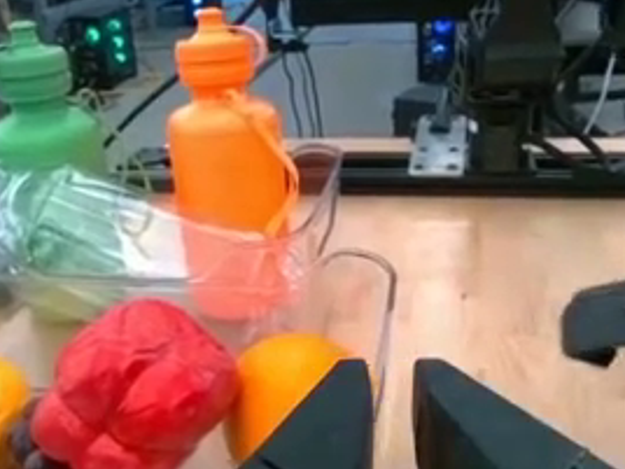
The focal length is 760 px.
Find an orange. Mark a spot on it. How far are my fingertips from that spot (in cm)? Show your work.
Where the fingertips would meet: at (386, 384), depth ≈ 11.0 cm
Orange: at (288, 362), depth ≈ 34.2 cm
Forward = object depth − fingertip depth = 34.2 − 11.0 = 23.2 cm
Right of the fingertips ≈ -2.3 cm
Down from the fingertips ≈ 3.1 cm
Total distance = √(forward² + right² + down²) = √(23.2² + (-2.3)² + 3.1²) = 23.5 cm
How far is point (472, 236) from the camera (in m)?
0.634
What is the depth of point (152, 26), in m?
5.232
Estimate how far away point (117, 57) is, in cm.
485.8
